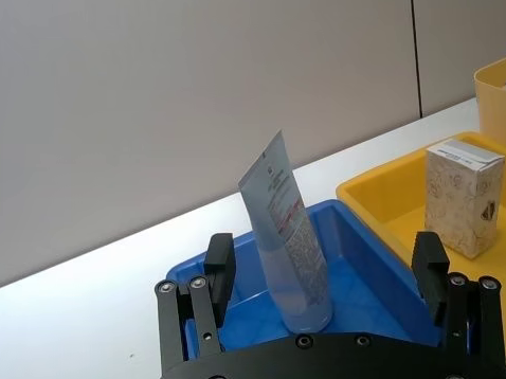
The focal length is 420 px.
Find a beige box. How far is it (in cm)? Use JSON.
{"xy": [464, 173], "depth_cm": 34.6}
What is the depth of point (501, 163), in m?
0.344
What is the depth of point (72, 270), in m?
0.501
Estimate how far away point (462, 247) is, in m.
0.382
